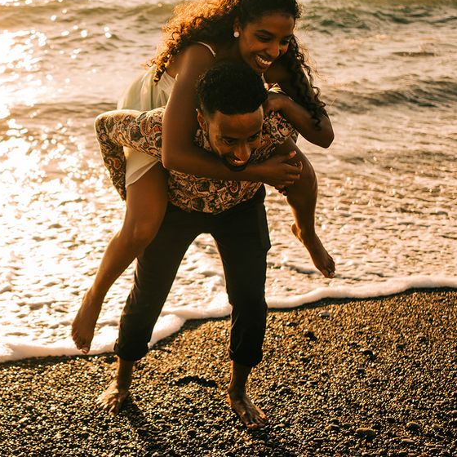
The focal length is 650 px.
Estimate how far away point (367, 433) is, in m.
2.971
